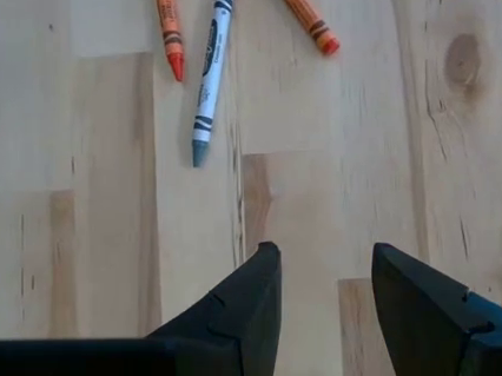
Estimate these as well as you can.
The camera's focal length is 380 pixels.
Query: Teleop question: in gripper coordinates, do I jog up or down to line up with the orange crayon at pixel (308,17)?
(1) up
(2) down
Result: 1
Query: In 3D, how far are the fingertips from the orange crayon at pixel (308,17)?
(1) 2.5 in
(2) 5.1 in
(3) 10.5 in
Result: 2
